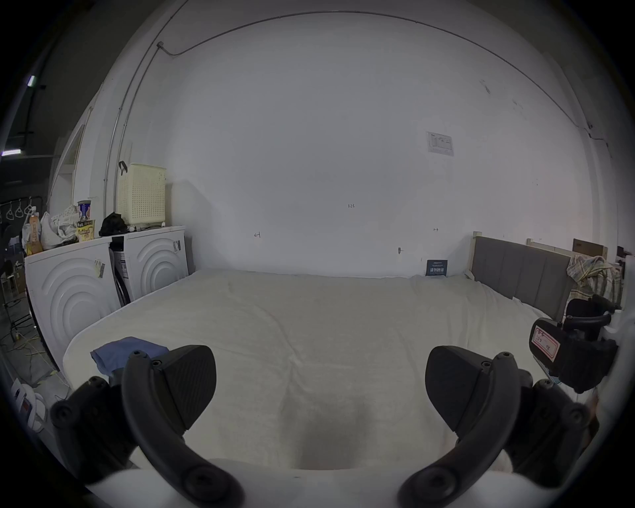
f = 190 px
**Compute the depth of the spot at [407, 148] in camera coordinates. Measure in cm. Round it. Answer in JSON.**
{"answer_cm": 107}

**If you measured straight from the spot at [344, 93] to the spot at [184, 214] with a ruler, what would you get in cm? Round it. Answer in JSON.**
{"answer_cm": 160}

**How far back from the lens is the spot at [406, 156] in cm? Round it. Answer in JSON.**
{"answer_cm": 108}

**How far from the camera would you say the spot at [210, 239] is in cm? Round it. Answer in JSON.**
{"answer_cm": 134}

